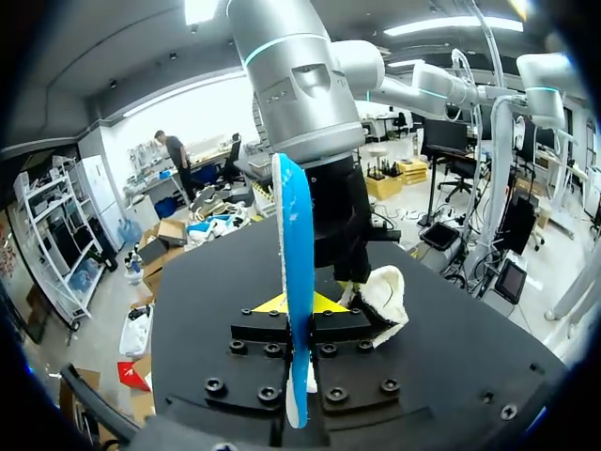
Measured in 3D, the distance from pixel (230,136) to pixel (192,107) is 122.2 centimeters.
Seen from the camera, pixel (193,362) lies at a depth of 28.4 centimeters.
The camera depth at pixel (230,136) is 412.2 centimeters.
